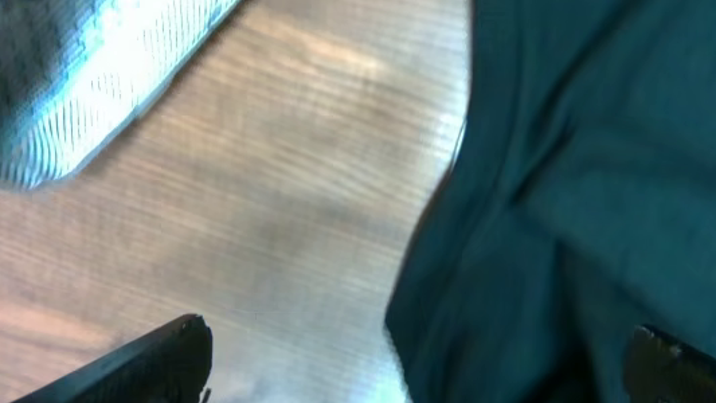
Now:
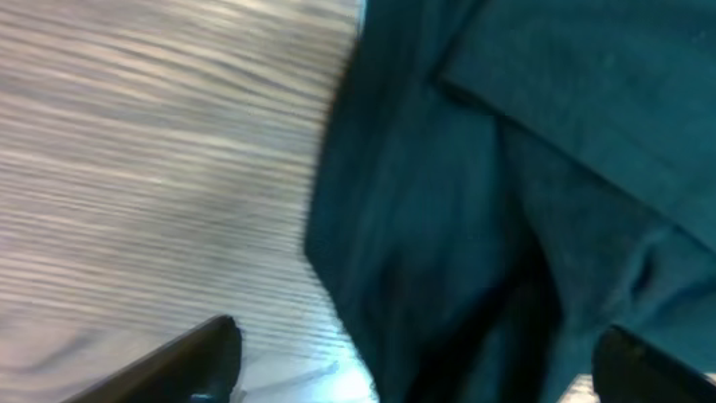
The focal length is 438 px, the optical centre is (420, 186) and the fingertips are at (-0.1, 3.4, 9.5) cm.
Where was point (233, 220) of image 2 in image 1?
[331, 297]
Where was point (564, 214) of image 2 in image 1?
[608, 327]
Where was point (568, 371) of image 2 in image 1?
out of view
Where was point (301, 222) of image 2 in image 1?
[387, 304]
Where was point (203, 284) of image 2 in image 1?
[296, 345]
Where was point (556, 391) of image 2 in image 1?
out of view
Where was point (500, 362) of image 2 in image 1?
out of view
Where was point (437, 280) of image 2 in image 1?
[493, 362]
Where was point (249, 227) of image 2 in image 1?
[343, 304]
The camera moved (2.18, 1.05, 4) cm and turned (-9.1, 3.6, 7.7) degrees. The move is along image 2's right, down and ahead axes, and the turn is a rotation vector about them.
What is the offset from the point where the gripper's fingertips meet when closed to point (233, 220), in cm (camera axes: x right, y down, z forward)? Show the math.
Match in image 1: (331, 297)
Lens distortion: small
Corrected for the turn = (331, 297) rotated by (9.1, -3.6, -7.7) degrees = (316, 239)
Disparity in x = 316 - 233 = 83 px
Pixels from centre = 316 - 420 = -104 px
Depth = (focal length · move right - pixels from centre · move ahead) / disparity = (438 · 2.18 - (-104) · 4) / 83 = (954.84 - (-416)) / 83 = 1370.84 / 83 = 16.5 cm
Right of the camera = (x - centre x) · depth / focal length = (233 - 420) · 16.5 / 438 = -7.0 cm
Down from the camera = (y - centre y) · depth / focal length = (220 - 186) · 16.5 / 438 = 1.3 cm
Offset = (right, down, depth) - fingertips = (-7.0, 1.3, 16.5) - (-0.1, 3.4, 9.5) = (-6.9, -2.1, 7.0) cm
Would the fingertips close on that exact spot? no
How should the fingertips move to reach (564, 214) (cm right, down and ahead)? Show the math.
Match in image 1: (608, 327)
Lens distortion: small
Corrected for the turn = (608, 327) rotated by (9.1, -3.6, -7.7) degrees = (582, 228)
Disparity in x = 582 - 564 = 18 px
Pixels from centre = 582 - 420 = 162 px
Depth = (focal length · move right - pixels from centre · move ahead) / disparity = (438 · 2.18 - 162 · 4) / 18 = (954.84 - 648) / 18 = 306.84 / 18 = 17.0 cm
Right of the camera = (x - centre x) · depth / focal length = (564 - 420) · 17.0 / 438 = 5.6 cm
Down from the camera = (y - centre y) · depth / focal length = (214 - 186) · 17.0 / 438 = 1.1 cm
Offset = (right, down, depth) - fingertips = (5.6, 1.1, 17.0) - (-0.1, 3.4, 9.5) = (5.7, -2.3, 7.5) cm
Would the fingertips close on that exact spot? no
